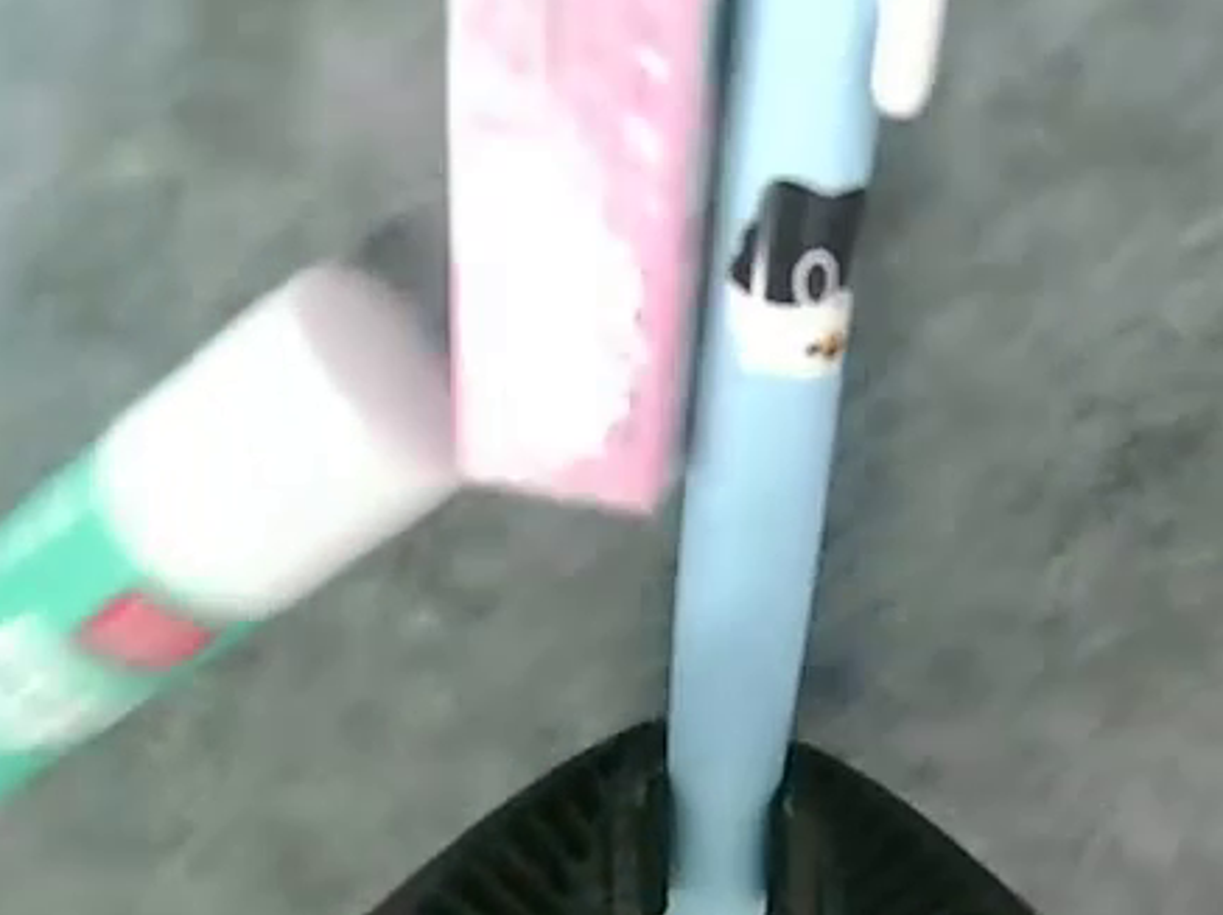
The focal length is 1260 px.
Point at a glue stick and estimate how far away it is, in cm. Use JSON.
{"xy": [160, 577], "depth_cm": 9.9}
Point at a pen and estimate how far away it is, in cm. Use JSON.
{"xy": [771, 407], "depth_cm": 9.0}
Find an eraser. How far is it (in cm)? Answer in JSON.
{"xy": [580, 186], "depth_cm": 8.1}
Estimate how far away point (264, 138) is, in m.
0.100
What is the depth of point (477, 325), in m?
0.085
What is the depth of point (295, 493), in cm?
9.5
